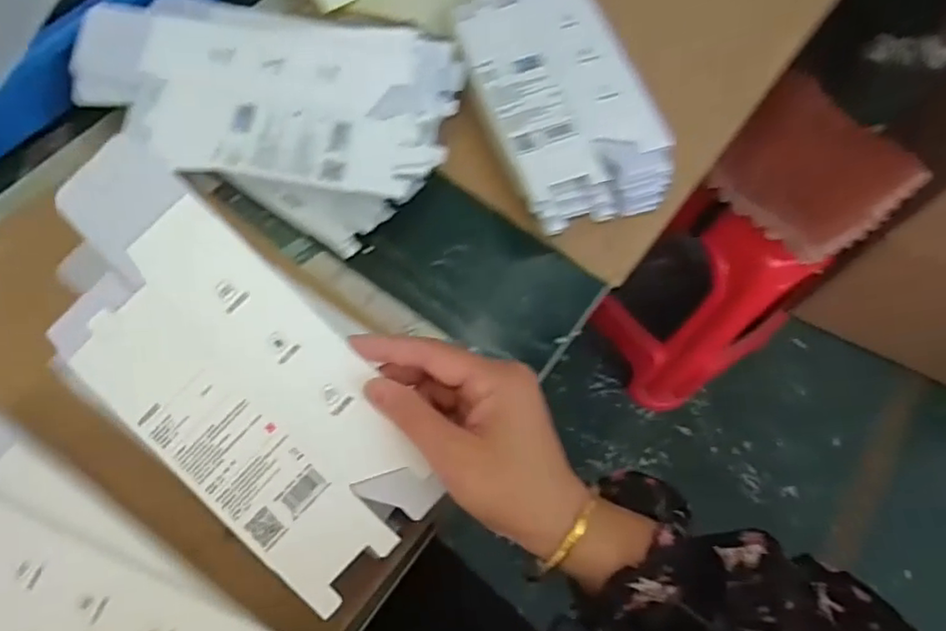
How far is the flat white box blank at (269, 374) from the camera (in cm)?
35.9
